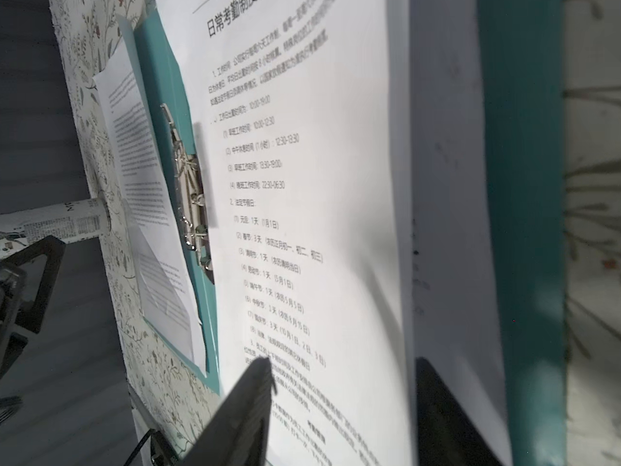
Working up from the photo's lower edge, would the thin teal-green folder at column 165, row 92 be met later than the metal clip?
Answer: Yes.
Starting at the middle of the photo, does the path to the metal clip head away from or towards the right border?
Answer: Away from.
